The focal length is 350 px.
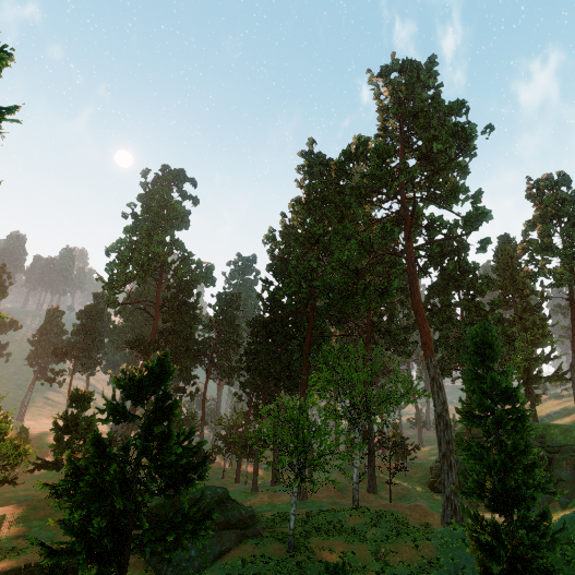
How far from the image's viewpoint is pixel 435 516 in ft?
105

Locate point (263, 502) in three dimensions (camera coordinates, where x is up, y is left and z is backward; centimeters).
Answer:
(-2280, 249, -3646)

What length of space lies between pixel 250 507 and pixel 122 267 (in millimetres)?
42626

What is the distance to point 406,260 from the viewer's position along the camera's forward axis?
36556 mm

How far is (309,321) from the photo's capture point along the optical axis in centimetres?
4306

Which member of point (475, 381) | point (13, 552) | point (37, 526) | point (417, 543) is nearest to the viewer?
point (475, 381)

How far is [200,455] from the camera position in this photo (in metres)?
45.9

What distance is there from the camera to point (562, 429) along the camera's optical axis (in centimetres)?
3483

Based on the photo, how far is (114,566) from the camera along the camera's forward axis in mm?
13945

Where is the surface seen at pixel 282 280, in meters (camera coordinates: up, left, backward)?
(0.91, 0.69, -50.34)

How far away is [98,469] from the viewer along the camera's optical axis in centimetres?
1395

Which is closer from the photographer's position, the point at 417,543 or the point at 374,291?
the point at 417,543

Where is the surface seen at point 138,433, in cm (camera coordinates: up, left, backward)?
(-732, 743, -1754)

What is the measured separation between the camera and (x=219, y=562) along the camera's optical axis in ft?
75.3

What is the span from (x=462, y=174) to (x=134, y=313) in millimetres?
64884

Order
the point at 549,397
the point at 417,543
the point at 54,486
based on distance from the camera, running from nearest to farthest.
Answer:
the point at 54,486 → the point at 417,543 → the point at 549,397

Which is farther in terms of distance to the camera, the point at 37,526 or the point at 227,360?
the point at 227,360

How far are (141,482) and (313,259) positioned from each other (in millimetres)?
29730

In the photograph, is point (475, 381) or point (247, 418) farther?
point (247, 418)

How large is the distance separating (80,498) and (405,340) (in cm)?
4069

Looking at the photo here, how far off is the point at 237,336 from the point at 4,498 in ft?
113

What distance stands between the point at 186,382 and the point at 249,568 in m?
38.2

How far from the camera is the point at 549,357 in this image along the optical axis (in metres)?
49.1
